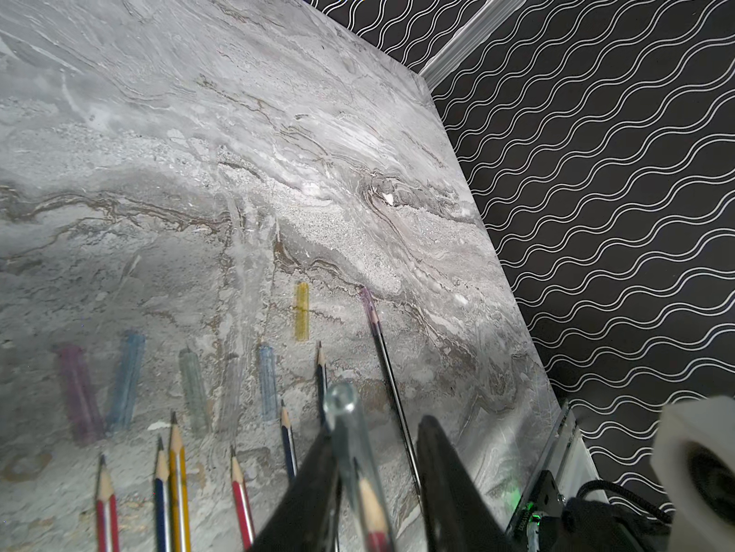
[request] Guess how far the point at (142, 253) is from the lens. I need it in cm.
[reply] 20.3
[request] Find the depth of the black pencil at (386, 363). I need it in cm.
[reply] 30.4
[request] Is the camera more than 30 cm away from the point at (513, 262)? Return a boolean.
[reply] true
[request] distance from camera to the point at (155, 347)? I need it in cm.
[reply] 19.3
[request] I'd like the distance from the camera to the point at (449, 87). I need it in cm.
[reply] 68.5
